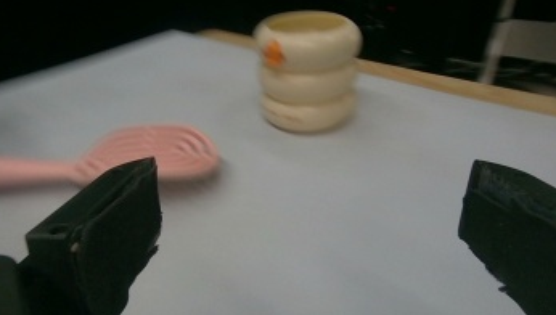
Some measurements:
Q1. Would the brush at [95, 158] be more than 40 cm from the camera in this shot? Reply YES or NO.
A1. NO

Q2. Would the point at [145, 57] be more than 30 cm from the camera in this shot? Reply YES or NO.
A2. YES

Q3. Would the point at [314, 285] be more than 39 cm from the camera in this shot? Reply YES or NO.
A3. NO

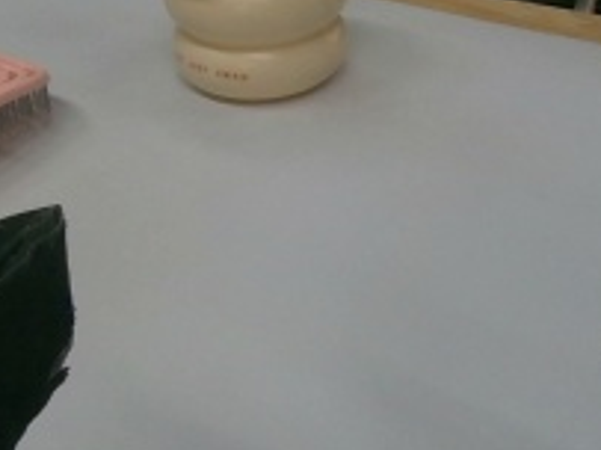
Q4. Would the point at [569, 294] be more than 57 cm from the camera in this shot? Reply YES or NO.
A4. NO

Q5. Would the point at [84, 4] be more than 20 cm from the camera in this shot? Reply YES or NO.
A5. YES

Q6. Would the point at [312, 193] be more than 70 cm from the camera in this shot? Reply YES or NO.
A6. NO

